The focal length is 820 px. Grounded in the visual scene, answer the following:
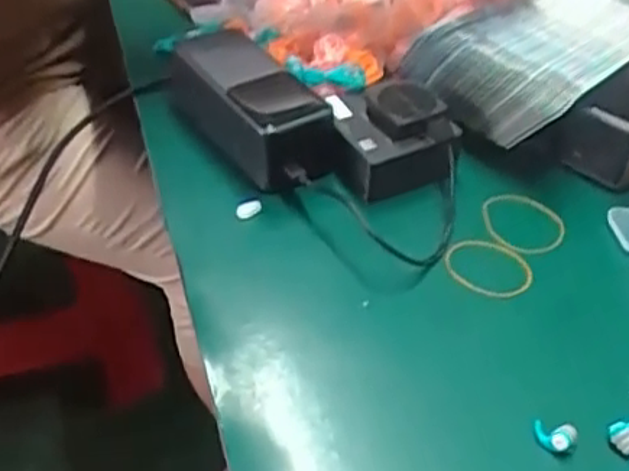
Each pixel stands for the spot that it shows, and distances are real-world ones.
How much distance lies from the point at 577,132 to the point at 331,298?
19.3 cm

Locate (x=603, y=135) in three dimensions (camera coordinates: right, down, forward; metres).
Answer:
(0.182, -0.063, 0.512)

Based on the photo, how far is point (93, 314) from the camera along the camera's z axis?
1175 millimetres

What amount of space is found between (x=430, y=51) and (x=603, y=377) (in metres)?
0.242

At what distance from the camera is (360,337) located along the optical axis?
1.425 feet

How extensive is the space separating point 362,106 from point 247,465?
0.845 ft

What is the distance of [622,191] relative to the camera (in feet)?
1.732

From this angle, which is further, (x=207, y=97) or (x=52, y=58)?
(x=52, y=58)

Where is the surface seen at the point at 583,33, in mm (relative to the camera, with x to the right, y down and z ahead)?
(179, -134, 543)

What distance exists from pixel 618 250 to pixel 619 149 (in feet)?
0.244

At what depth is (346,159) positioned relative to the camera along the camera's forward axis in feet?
1.652

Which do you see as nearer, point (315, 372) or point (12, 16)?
point (315, 372)

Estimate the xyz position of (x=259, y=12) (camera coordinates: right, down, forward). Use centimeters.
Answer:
(-4.2, -17.2, 63.2)

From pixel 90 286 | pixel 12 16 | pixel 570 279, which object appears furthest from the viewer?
pixel 90 286

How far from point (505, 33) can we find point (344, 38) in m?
0.113

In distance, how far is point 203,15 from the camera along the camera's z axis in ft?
2.172

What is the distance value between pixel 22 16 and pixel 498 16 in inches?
17.75

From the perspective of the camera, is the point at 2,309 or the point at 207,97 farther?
the point at 2,309

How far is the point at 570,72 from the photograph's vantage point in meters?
0.513

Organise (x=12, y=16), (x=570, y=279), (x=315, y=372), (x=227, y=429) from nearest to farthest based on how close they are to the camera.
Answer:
1. (x=227, y=429)
2. (x=315, y=372)
3. (x=570, y=279)
4. (x=12, y=16)

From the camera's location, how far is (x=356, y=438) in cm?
39.7

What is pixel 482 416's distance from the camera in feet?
1.360

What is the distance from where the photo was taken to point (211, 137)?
0.568 meters
